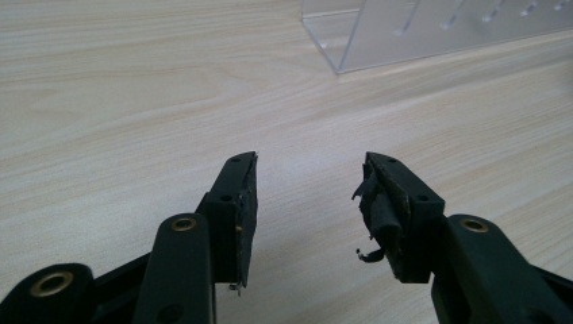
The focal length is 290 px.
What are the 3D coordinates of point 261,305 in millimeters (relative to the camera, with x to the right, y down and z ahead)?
(-11, 60, 123)

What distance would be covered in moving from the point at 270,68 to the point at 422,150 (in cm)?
10.9

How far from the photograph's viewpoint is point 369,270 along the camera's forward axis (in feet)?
0.45

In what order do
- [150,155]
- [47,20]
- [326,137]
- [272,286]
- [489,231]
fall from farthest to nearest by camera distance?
[47,20] → [326,137] → [150,155] → [272,286] → [489,231]

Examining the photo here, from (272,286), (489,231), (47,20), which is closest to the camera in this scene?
(489,231)

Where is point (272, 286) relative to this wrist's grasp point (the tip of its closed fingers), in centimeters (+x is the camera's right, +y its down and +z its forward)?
(-1.6, 4.7, 1.3)

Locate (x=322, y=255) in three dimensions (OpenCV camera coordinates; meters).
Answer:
(0.017, 0.044, 0.136)

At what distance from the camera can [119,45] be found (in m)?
0.19

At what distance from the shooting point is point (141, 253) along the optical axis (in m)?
0.13

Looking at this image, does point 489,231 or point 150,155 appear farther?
point 150,155

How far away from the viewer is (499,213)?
0.16 m

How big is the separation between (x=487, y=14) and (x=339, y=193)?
17.0 centimetres

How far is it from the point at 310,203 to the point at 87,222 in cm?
10.3

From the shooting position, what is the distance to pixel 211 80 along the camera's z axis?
0.601 ft

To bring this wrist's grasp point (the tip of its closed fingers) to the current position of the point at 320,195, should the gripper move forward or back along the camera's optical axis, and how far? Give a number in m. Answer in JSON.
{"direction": "forward", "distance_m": 0.039}

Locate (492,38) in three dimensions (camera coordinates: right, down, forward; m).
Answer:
(0.165, -0.099, 0.233)

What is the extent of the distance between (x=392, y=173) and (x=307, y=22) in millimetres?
176

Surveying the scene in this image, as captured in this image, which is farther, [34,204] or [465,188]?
[465,188]

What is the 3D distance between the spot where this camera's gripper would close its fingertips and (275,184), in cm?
4.2

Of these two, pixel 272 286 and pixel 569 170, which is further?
pixel 569 170

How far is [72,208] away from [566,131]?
302mm

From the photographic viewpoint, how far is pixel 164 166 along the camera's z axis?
149 mm

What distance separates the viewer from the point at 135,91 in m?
0.17

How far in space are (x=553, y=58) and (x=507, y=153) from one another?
0.430ft

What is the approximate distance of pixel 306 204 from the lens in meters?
0.15

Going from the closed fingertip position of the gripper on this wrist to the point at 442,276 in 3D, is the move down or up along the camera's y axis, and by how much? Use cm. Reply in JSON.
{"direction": "down", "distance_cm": 2.0}

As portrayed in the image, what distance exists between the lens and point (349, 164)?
164mm
